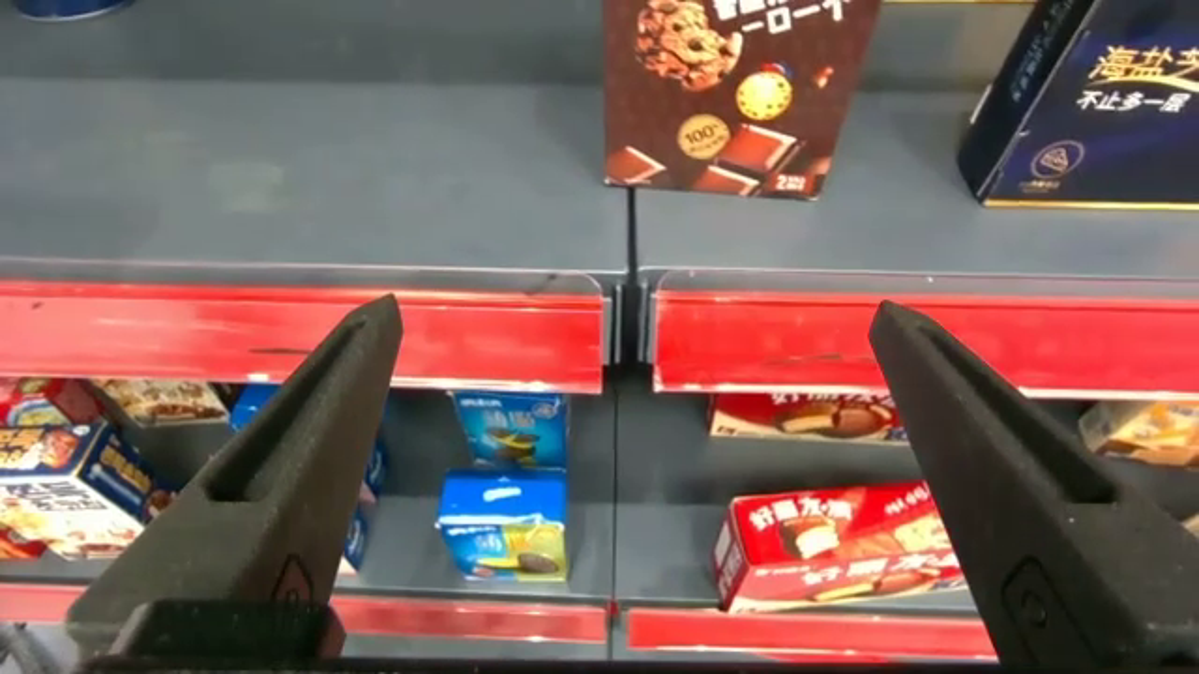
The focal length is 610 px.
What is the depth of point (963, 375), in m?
0.10
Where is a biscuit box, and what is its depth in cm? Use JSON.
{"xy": [731, 94], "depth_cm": 22.8}
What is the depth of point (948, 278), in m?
0.23
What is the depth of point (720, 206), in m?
0.25
